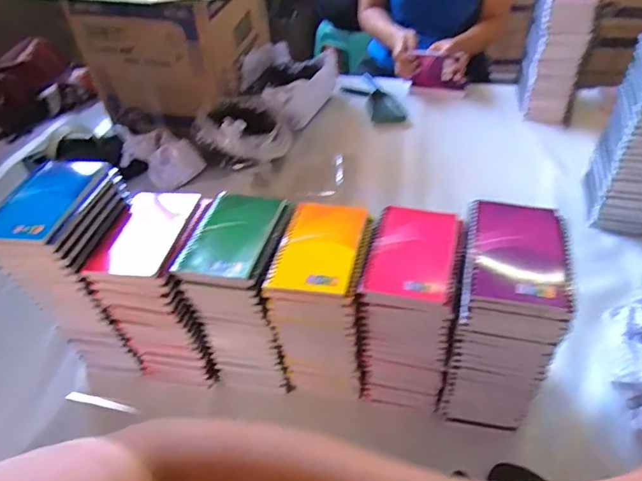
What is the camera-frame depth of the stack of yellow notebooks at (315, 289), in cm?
58.2
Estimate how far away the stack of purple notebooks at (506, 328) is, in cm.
54.1
